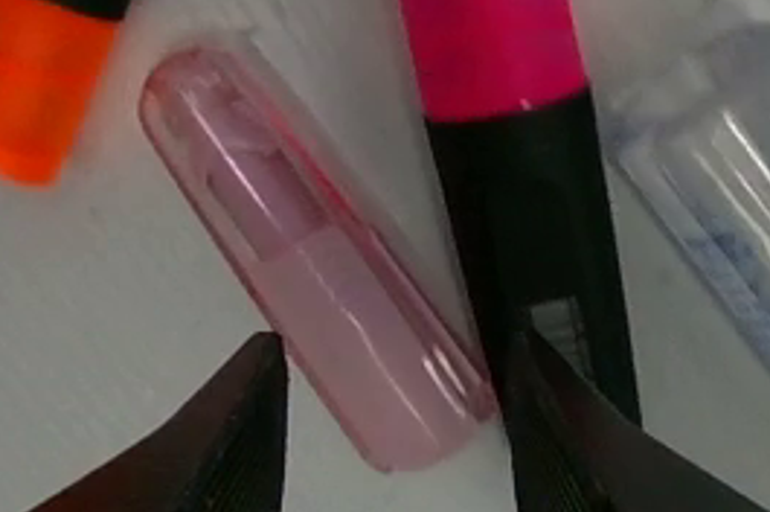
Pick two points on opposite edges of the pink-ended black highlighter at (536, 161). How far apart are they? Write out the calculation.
Real size ≈ 2.5 cm
Edge pixels: (443, 182), (597, 149)
Size in pixels = sqrt((597 - 443)^2 + (182 - 149)^2) = 157 px
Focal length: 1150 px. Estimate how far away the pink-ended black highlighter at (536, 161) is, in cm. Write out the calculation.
Distance from the camera = focal length * real size / size in pixels = 1150 * 2.5 / 157 = 18.3 cm
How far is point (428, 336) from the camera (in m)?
0.200
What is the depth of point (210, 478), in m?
0.093
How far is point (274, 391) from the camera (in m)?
0.126
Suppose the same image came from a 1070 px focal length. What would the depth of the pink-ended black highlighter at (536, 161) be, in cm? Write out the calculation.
Distance from the camera = focal length * real size / size in pixels = 1070 * 2.5 / 157 = 17.0 cm
